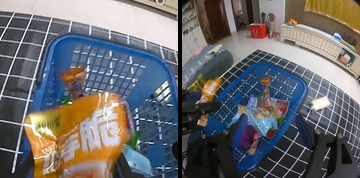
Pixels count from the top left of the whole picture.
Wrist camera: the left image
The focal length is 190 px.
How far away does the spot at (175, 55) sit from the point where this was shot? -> 20.0 inches.
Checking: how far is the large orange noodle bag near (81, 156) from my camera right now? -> 3.9 inches.
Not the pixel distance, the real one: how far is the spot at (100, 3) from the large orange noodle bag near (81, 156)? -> 58.9 inches.
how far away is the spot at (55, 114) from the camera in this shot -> 4.6 inches.
